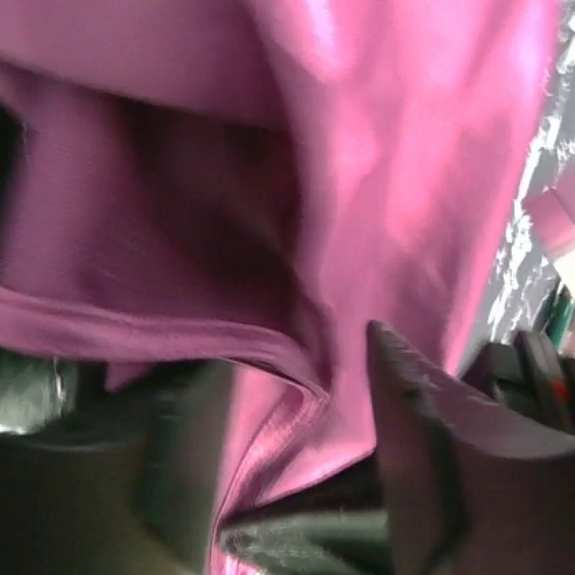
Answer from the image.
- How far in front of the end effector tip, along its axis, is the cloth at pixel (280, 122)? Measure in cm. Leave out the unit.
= 2.4
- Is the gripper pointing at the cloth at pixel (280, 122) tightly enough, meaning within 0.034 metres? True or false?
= False
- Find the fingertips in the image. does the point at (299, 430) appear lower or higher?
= Lower
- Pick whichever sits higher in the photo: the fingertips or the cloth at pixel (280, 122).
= The cloth at pixel (280, 122)
